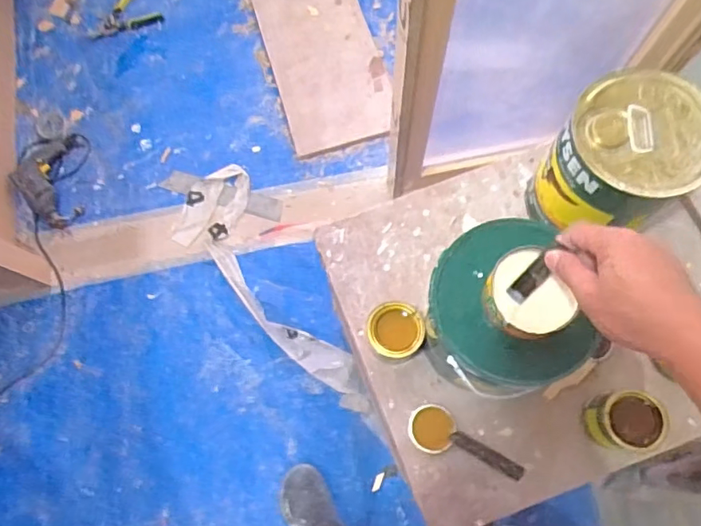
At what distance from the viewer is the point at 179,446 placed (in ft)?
4.135

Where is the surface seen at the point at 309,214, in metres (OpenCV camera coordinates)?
(-0.108, -0.126, 1.401)

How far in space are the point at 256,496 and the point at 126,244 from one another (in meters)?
0.689

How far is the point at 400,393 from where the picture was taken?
719 mm

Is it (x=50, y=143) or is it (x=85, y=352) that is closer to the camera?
(x=85, y=352)

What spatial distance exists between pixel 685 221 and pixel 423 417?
1.547 ft

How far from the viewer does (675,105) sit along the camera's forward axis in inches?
24.02

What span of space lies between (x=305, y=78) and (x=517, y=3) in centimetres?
77.0

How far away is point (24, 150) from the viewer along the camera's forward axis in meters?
1.499

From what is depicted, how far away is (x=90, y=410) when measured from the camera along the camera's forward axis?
1.265 m

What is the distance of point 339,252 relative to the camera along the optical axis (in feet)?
2.565

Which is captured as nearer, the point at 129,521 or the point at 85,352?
the point at 129,521

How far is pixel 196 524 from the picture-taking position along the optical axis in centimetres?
120.4

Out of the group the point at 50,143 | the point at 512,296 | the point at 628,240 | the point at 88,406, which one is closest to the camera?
the point at 628,240

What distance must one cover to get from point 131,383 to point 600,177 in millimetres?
1145

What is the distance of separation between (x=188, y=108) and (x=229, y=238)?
1.380 ft

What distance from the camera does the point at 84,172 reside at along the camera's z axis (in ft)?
4.707

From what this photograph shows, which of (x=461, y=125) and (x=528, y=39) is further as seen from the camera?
(x=461, y=125)

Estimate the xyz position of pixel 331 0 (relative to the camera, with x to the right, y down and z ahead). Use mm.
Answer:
(-55, -759, 1545)

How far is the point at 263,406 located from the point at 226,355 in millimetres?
152

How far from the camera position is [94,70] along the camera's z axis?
1.515 m

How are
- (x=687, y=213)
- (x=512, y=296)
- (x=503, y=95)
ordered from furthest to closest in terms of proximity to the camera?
(x=503, y=95)
(x=687, y=213)
(x=512, y=296)

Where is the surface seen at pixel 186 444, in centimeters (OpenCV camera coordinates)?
(-38.5, 42.4, 126.5)
